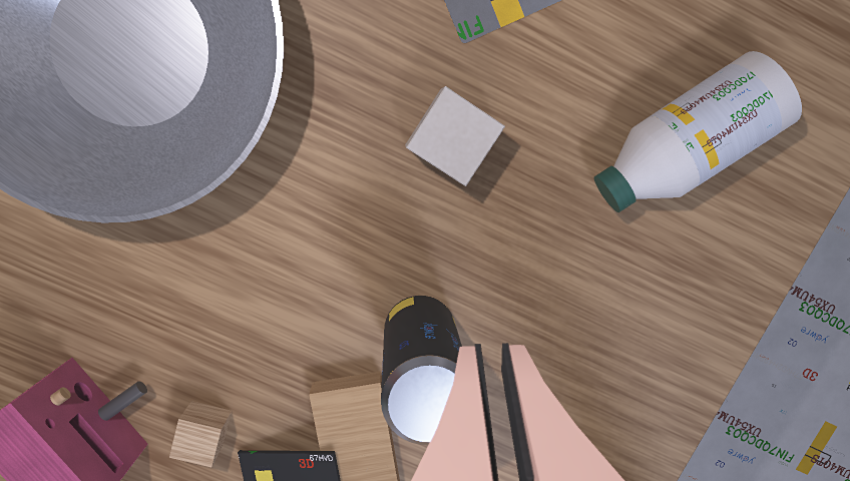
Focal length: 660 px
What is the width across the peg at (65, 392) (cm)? 0.9 centimetres
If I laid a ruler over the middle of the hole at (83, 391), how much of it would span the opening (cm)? 1.6 centimetres
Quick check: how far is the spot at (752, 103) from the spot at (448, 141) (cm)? 19.4 centimetres
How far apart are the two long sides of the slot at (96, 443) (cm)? 1.4 centimetres
